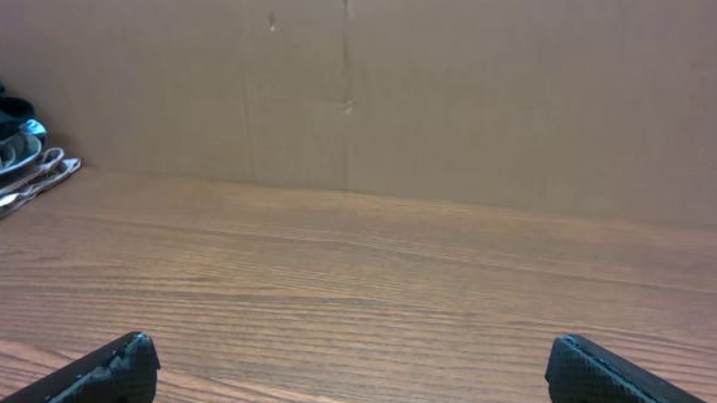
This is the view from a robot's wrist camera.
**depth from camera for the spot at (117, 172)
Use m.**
0.697

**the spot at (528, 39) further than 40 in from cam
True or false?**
false

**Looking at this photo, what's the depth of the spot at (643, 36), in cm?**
49.6

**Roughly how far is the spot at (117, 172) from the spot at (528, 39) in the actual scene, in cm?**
65.8

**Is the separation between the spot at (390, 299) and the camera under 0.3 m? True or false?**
false

